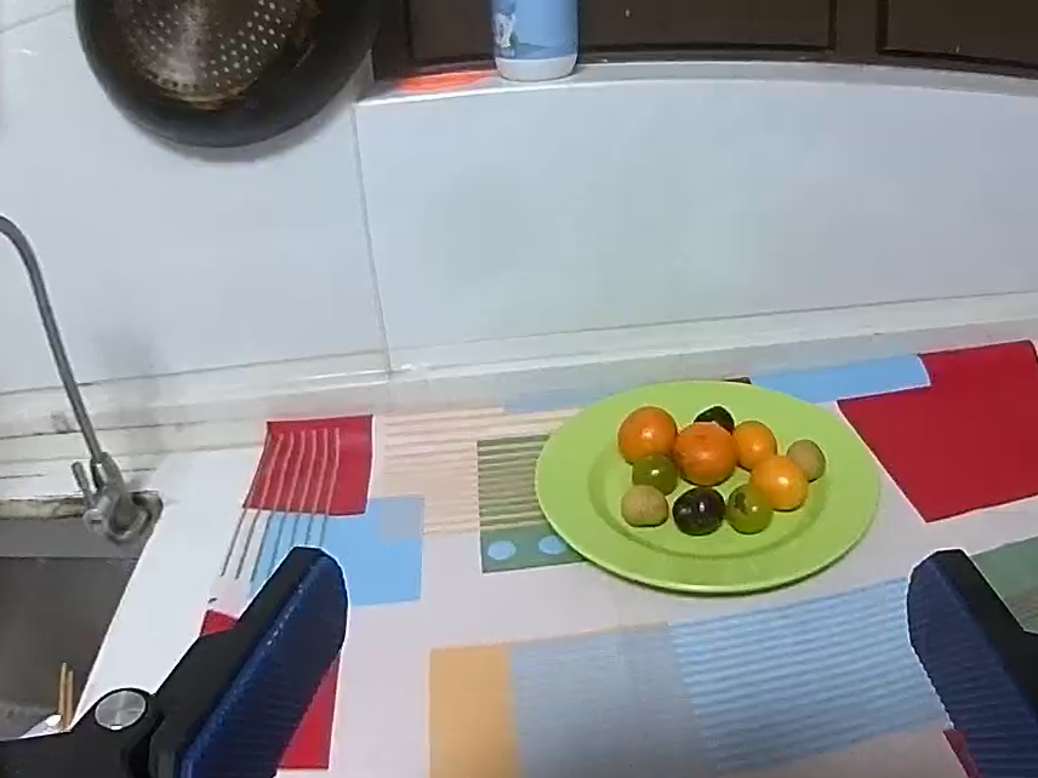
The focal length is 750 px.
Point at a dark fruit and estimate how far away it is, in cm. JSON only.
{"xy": [699, 510], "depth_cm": 42.5}
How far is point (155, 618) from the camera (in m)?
0.364
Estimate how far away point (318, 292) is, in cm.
51.0
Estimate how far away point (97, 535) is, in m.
0.443
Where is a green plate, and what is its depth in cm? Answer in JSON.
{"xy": [577, 472], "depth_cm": 48.0}
